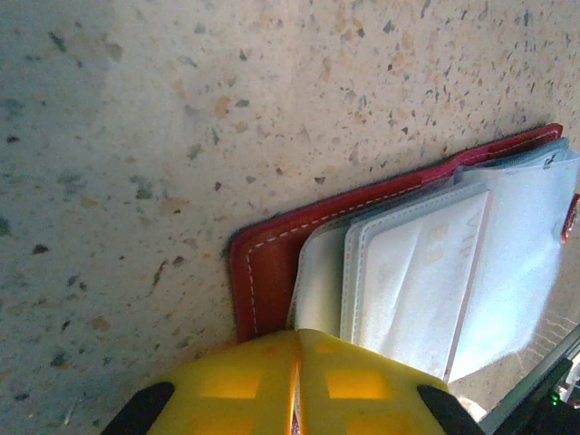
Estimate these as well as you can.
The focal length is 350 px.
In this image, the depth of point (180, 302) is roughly seven centimetres.
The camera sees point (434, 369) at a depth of thirteen centimetres.
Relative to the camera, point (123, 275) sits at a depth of six centimetres.
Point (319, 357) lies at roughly seven centimetres from the camera.
